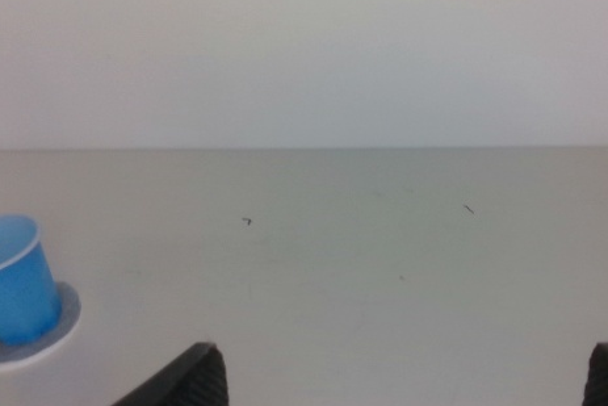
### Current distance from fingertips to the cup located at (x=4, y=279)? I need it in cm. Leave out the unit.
37.3

